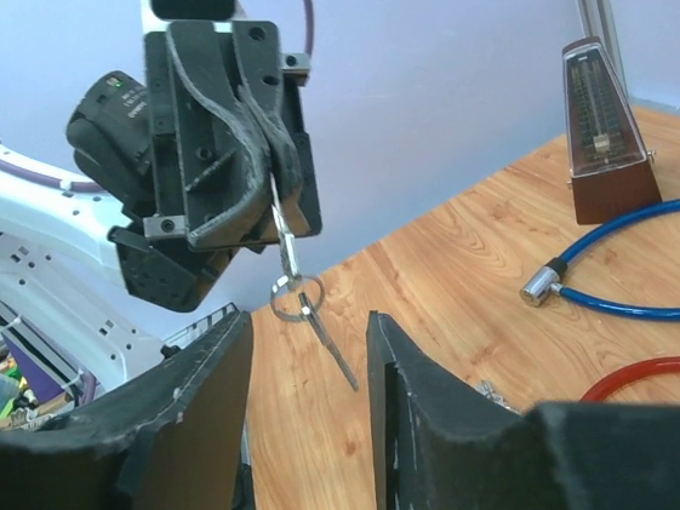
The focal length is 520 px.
Input: Tell me the distance between the camera and pixel (455, 202). (in mm) No need to be exact.
Output: 821 millimetres
Input: Would pixel (487, 365) be farther from the viewpoint than pixel (199, 57)?
Output: Yes
Input: Range to pixel (102, 23)? (in mm) No need to be exact.
Output: 661 millimetres
Input: Do you think pixel (581, 202) or pixel (125, 122) is closer to the camera?
Output: Pixel (125, 122)
Input: Say the depth of pixel (121, 276). (in mm) No need to be exact.
Output: 369 millimetres
Input: Determine the distance from pixel (455, 202) to pixel (125, 122). (in mm) No need to be exact.
Output: 609 millimetres
